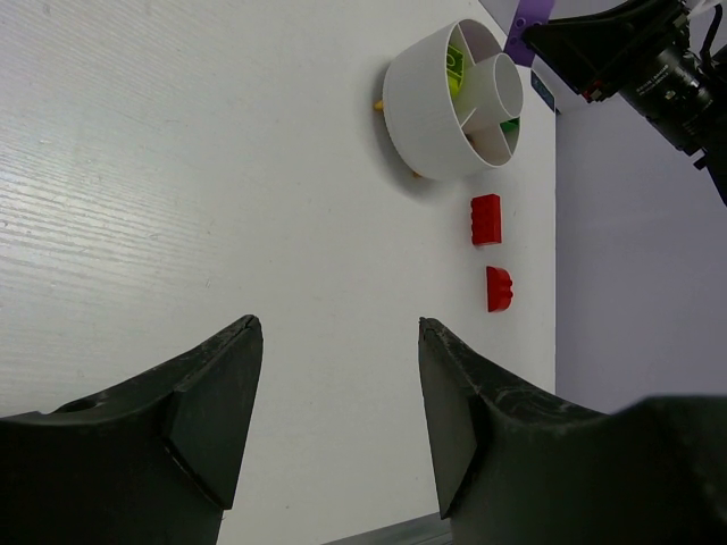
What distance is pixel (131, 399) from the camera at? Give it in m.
0.079 meters

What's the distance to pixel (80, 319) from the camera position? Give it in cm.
26.4 centimeters

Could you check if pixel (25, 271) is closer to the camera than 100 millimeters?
no

